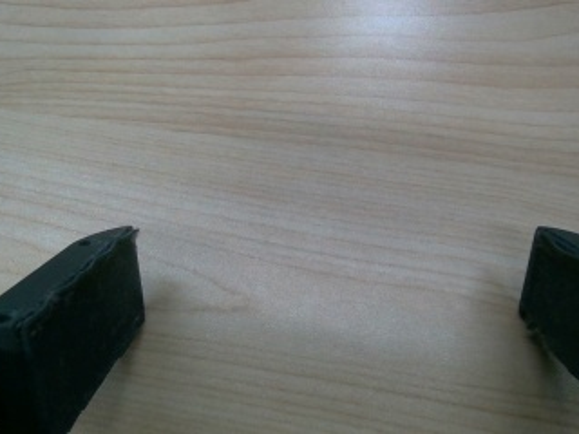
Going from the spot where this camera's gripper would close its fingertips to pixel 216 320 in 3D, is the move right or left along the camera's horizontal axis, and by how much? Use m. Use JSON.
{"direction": "left", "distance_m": 0.029}

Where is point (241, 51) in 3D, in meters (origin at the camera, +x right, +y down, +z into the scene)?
(-0.017, -0.059, 0.139)

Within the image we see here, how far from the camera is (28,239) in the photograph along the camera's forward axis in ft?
0.359

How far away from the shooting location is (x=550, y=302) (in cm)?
7.6

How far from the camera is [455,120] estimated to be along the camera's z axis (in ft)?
0.405

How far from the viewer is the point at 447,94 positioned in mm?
128

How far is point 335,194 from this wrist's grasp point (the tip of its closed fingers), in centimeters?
1.3

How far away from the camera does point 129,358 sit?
9.5 cm

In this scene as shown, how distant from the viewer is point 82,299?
65 mm

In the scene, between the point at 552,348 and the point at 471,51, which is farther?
the point at 471,51

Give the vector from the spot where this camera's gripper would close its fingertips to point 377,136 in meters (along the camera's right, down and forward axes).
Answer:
(0.016, -0.031, 0.009)

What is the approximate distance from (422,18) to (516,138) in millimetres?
59

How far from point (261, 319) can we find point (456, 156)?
0.245ft

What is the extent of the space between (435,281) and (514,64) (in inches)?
3.40

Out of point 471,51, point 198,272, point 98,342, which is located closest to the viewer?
point 98,342

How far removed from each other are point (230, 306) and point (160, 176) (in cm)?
4.5

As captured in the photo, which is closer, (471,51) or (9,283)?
(9,283)

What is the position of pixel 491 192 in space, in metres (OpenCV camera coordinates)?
(0.058, -0.007, 0.112)

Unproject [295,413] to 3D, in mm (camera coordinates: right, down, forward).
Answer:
(1, 45, 89)

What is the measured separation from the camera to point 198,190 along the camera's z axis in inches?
4.51

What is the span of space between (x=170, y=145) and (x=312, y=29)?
0.068m

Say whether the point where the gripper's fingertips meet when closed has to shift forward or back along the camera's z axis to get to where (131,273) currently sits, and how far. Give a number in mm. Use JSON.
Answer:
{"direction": "back", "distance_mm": 32}

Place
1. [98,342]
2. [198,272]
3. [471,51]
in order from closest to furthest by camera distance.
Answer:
[98,342], [198,272], [471,51]

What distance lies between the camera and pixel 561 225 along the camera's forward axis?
107mm

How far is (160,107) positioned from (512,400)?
0.128 metres

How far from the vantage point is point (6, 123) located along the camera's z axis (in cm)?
12.7
